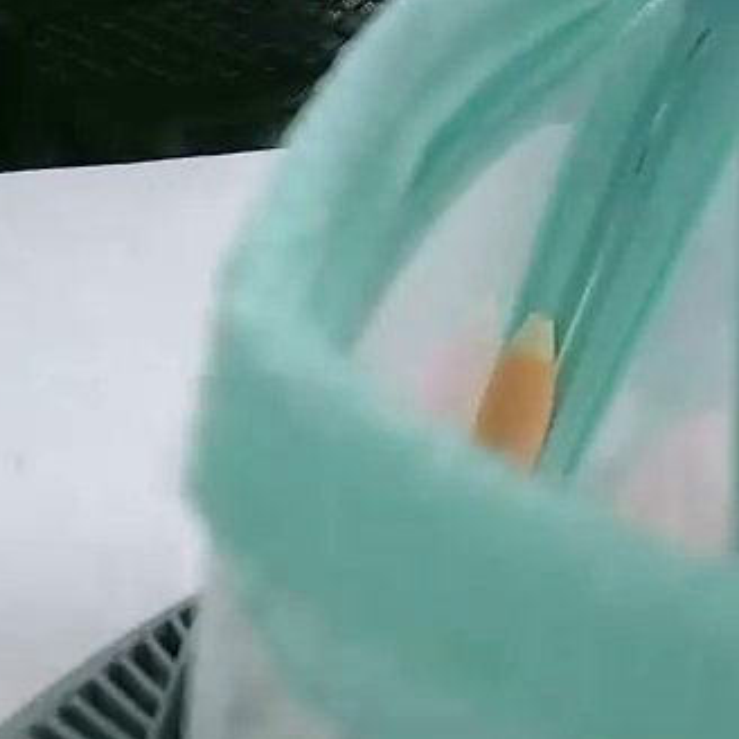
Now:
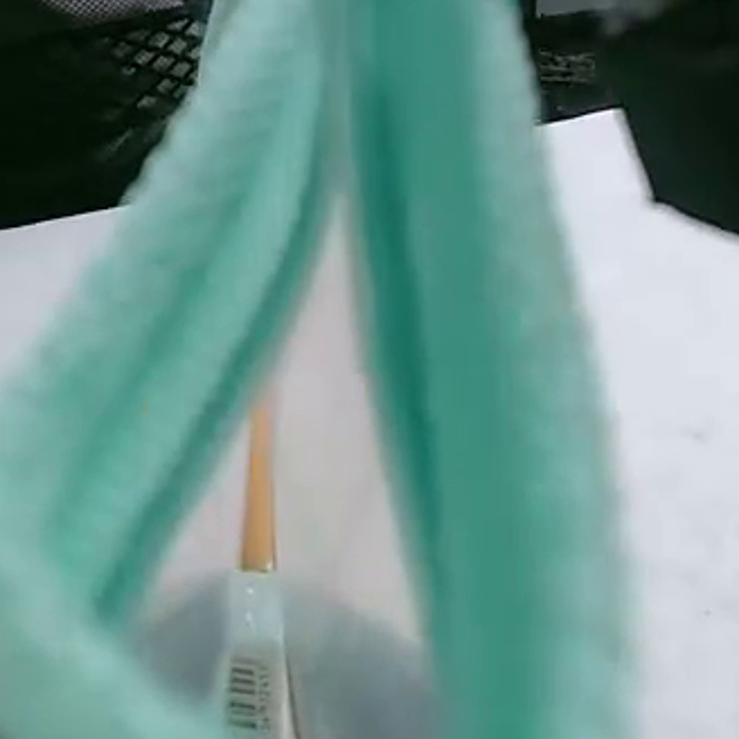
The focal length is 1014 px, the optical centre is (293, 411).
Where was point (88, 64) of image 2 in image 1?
[293, 5]
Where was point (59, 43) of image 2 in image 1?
out of view
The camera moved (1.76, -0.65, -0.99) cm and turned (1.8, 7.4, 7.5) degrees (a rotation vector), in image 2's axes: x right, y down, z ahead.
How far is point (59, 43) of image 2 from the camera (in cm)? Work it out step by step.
Match in image 1: out of view, so can't triangulate
Depth by eye ≈ 69.4 cm
